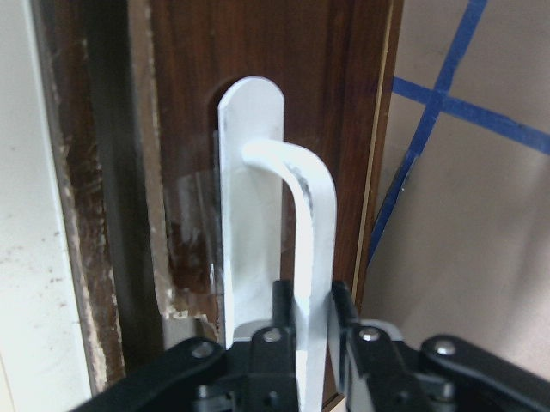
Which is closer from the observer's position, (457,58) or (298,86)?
(298,86)

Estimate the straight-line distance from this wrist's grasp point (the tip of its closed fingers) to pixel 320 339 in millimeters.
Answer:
20

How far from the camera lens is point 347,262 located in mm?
288

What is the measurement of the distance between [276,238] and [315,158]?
0.042m

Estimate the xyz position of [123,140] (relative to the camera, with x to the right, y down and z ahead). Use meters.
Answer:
(-0.056, -0.023, 0.142)

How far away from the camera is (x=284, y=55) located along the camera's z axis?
159 mm

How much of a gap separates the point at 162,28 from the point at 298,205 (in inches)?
2.53

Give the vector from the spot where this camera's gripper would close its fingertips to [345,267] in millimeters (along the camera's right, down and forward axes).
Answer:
(34, 6, 128)

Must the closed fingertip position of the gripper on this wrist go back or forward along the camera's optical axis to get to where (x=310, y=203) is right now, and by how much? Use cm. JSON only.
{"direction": "back", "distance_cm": 3.6}

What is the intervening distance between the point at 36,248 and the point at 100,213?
0.024m

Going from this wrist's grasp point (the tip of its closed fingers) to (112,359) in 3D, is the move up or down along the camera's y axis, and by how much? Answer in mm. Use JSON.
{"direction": "down", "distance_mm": 25}

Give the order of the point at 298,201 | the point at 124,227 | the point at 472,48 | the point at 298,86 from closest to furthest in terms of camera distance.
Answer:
the point at 298,201 → the point at 124,227 → the point at 298,86 → the point at 472,48

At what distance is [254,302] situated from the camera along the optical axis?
0.161m

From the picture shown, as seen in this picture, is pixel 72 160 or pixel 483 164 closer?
pixel 72 160

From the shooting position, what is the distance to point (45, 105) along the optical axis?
0.127 m

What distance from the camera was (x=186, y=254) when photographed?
13.8 cm

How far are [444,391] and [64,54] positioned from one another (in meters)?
0.144

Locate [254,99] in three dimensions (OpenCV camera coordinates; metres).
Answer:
(-0.009, -0.036, 0.137)

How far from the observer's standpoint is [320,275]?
0.434 feet

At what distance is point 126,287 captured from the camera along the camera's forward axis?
0.161 metres

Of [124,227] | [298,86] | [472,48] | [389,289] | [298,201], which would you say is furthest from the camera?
[389,289]

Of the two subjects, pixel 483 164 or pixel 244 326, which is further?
pixel 483 164

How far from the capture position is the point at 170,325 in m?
0.178

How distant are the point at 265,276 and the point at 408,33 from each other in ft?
0.597

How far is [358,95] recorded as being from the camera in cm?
24.1

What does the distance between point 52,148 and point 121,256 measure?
0.047 meters

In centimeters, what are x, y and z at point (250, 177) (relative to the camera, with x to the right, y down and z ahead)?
(-1.1, -1.0, 14.2)
